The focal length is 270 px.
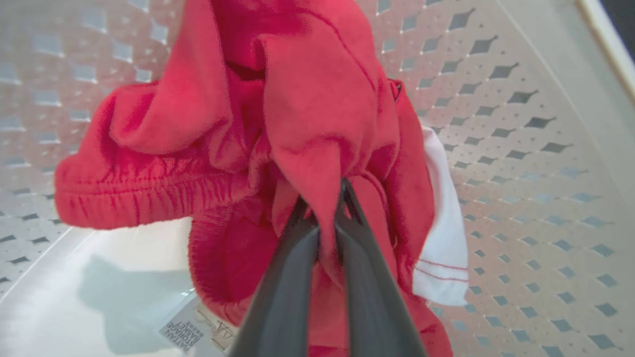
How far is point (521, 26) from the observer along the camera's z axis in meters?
0.082

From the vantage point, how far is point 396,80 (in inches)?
5.09

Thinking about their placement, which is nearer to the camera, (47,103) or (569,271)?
(47,103)

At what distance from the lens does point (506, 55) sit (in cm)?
9.2

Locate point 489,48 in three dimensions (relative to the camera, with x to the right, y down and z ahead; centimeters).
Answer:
(6.2, -4.7, 9.3)

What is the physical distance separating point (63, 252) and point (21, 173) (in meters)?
0.072

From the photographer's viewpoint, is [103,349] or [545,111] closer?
[545,111]

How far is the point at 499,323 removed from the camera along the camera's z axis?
0.468 ft

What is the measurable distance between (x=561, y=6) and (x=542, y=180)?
0.235 ft

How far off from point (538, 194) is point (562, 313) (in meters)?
0.057

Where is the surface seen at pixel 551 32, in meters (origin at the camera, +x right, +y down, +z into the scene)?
(0.072, -0.045, 0.078)

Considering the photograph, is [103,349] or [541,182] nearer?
[541,182]

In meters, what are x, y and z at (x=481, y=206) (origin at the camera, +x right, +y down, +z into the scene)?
(0.092, 0.016, 0.150)

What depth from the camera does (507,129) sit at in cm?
11.1

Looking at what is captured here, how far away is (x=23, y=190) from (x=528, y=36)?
18.0cm

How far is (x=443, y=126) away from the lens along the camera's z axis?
0.440 ft

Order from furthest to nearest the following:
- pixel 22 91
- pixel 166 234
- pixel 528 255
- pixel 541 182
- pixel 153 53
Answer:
pixel 166 234 → pixel 528 255 → pixel 541 182 → pixel 153 53 → pixel 22 91

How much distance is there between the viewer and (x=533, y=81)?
91 mm

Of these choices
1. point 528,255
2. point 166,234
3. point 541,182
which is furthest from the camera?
point 166,234

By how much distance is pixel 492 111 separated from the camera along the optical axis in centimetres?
11.0

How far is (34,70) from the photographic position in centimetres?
6.4

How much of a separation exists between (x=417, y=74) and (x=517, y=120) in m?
0.045

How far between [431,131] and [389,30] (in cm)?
5.5
